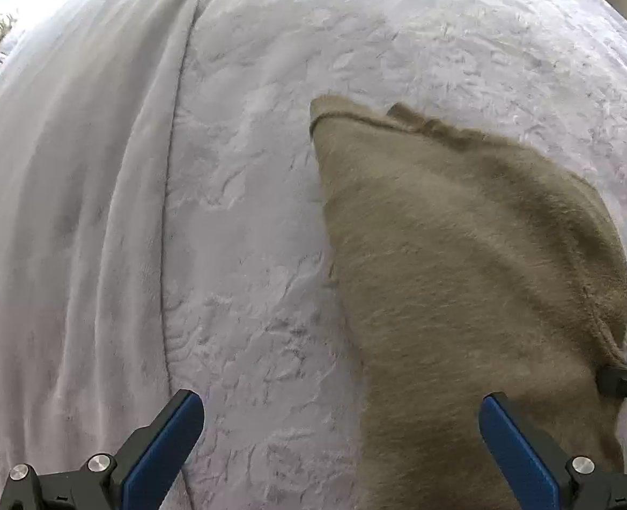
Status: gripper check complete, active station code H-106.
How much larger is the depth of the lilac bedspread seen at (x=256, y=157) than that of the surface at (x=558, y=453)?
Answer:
~7.7 inches.
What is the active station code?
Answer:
The active station code is H-106.
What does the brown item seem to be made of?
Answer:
It seems to be made of a soft, fuzzy fabric.
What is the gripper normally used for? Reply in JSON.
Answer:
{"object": "gripper", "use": "grasping and holding objects"}
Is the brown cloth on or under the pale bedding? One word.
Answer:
On
